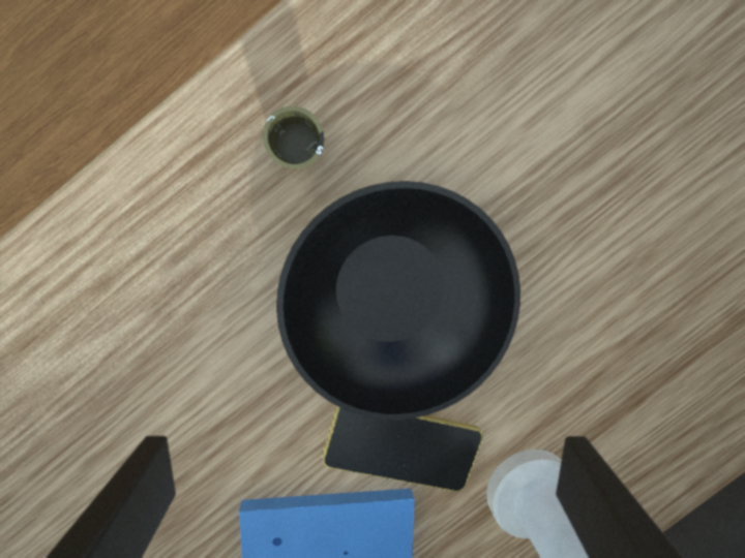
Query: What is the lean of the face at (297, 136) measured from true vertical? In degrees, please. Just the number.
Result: 90
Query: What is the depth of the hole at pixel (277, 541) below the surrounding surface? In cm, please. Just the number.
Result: 0.9
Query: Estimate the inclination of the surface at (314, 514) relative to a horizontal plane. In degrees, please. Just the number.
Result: 0
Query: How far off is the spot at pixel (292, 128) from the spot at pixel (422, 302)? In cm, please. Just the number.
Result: 18.4
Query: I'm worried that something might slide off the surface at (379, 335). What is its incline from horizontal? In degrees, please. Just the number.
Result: 1
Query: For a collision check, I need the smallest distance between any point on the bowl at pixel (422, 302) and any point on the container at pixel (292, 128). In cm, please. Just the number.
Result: 3.1
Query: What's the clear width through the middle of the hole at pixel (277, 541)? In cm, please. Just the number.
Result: 0.9
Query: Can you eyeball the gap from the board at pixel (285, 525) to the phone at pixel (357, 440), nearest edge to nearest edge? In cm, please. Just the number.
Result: 1.0
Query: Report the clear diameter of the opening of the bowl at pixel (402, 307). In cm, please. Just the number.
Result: 17.9
